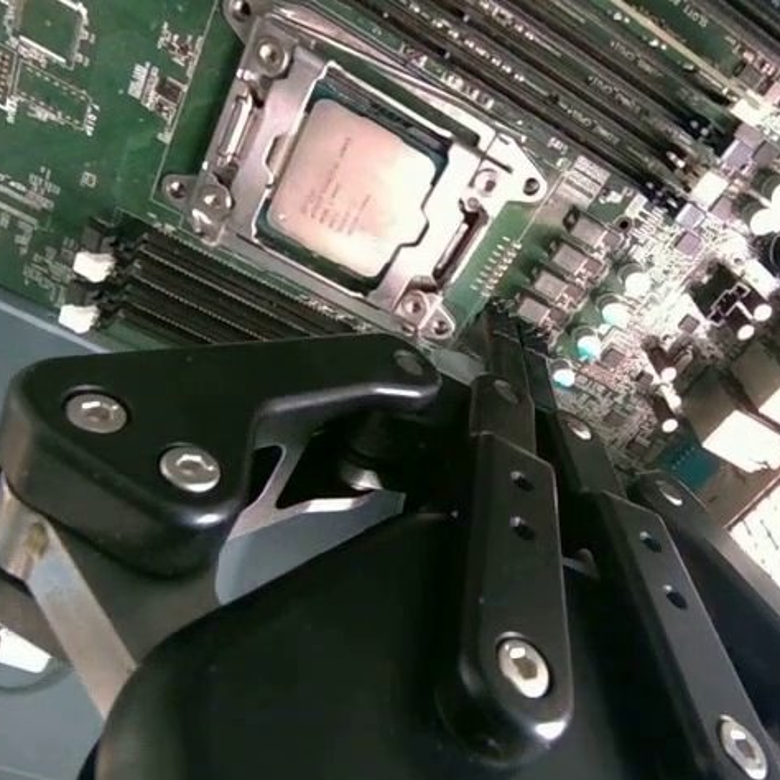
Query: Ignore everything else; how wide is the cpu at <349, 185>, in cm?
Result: 4.3 cm
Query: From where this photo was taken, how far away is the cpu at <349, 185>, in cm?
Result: 19.2 cm
